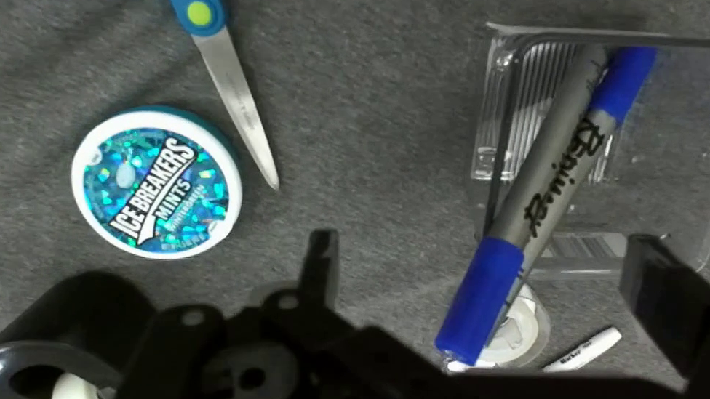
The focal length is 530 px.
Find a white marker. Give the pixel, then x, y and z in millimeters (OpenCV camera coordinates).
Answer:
(583, 351), at (148, 99, 338)

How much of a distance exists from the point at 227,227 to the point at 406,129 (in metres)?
0.10

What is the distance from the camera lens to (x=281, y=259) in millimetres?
300

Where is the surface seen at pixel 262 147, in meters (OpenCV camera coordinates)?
(-0.045, -0.026, 0.266)

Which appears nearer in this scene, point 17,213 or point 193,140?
point 193,140

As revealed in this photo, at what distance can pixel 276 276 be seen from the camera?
1.001 feet

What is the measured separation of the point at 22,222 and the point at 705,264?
386 millimetres

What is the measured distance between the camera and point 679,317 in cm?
12.8

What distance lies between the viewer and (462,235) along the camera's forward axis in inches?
11.72

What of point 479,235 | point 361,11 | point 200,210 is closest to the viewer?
point 361,11

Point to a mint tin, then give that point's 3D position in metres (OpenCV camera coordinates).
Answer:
[156, 182], at (-0.093, -0.008, 0.258)

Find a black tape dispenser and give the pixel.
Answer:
(67, 339)

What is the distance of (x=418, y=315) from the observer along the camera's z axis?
0.32m

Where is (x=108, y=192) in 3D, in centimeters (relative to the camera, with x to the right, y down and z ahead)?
(-11.5, -0.3, 25.9)

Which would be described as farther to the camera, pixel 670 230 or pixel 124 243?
pixel 670 230

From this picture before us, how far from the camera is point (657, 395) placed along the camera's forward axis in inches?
3.49

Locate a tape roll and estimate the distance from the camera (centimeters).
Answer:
[520, 331], 30.7 centimeters

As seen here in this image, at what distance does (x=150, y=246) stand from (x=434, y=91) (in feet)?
0.53

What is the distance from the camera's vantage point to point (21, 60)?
246 mm

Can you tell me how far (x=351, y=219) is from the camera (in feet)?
0.95

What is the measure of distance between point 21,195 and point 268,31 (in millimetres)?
150
